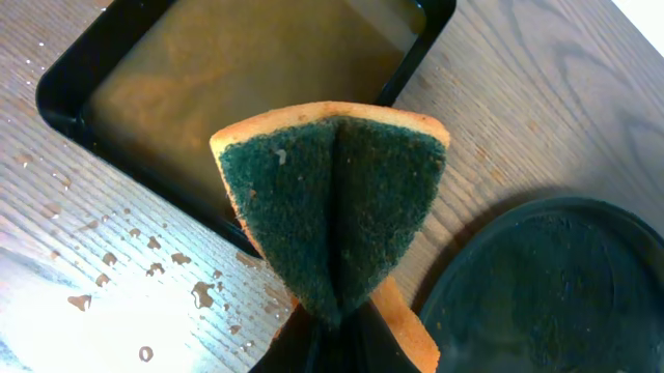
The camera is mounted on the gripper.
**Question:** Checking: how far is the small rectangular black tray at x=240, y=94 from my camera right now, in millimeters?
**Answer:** 264 millimeters.

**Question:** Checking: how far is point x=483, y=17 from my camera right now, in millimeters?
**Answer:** 331 millimeters.

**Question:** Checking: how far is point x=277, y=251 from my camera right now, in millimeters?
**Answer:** 71 millimeters.

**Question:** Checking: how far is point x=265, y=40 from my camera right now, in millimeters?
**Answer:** 272 millimeters.

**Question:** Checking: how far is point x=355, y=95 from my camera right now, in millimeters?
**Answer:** 288 millimeters.

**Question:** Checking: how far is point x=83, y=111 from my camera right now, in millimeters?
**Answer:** 238 millimeters.

